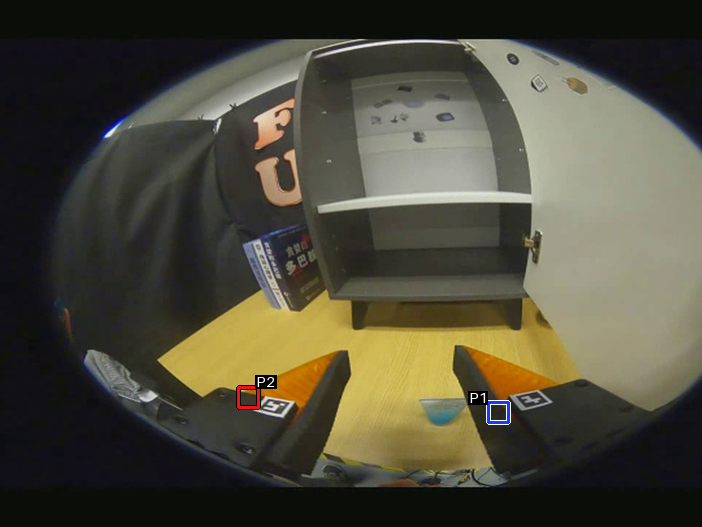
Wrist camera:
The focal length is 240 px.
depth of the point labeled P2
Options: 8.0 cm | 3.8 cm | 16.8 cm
8.0 cm
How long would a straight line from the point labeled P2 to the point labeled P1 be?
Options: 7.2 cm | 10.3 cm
10.3 cm
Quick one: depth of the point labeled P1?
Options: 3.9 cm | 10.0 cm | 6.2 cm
6.2 cm
